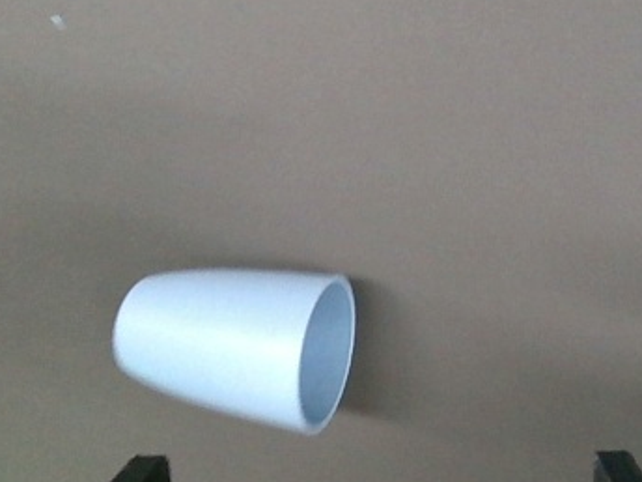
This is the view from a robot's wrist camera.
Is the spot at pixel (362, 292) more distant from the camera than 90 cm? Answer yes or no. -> No.
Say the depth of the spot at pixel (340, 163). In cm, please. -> Maybe 37.9 cm.
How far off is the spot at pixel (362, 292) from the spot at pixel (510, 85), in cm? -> Close to 13.6 cm.
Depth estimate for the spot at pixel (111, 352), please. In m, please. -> Its depth is about 0.454 m.
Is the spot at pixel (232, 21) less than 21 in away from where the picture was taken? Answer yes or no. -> Yes.
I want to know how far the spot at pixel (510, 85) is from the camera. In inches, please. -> Somewhere near 13.5 in.
